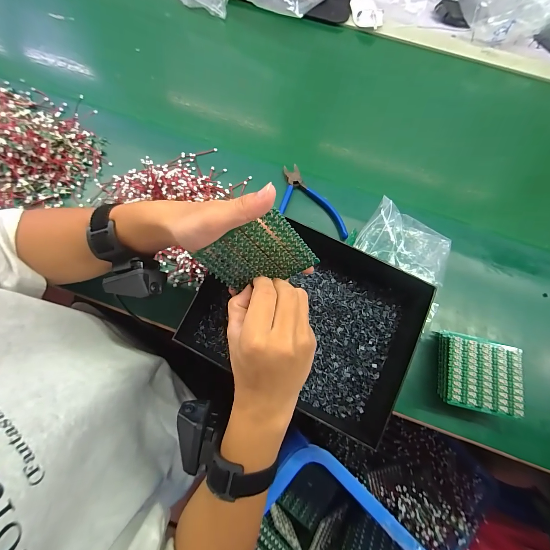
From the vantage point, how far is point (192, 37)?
56.3cm

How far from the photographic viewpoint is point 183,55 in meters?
0.588

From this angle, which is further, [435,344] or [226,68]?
[226,68]

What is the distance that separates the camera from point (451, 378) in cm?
33.3

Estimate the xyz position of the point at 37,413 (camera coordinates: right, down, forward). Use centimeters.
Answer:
(-17.5, 10.2, 20.3)

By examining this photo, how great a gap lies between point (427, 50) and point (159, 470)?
89.3 cm

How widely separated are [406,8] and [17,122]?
29.90 inches

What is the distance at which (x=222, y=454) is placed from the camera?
235 millimetres

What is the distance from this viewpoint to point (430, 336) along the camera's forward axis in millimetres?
381

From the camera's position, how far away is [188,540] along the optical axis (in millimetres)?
268

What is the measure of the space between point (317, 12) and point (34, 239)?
699 millimetres

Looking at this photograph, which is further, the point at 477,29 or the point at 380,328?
the point at 477,29

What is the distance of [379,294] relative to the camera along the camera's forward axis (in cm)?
35.7

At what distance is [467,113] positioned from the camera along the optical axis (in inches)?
25.55

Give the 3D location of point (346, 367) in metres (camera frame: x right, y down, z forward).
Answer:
(0.086, 0.111, 0.331)

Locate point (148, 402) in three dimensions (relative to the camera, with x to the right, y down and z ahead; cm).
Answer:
(-17.8, 17.9, 38.6)

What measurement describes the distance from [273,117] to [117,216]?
0.576 meters

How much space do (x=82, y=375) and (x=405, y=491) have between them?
619 mm

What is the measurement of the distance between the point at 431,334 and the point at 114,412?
0.400 m

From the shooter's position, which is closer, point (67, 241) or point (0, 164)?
point (67, 241)

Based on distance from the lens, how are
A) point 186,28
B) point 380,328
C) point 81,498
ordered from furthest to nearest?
point 186,28 → point 380,328 → point 81,498

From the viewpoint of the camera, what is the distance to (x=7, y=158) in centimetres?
39.8

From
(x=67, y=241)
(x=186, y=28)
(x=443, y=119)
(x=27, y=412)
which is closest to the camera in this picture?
(x=27, y=412)
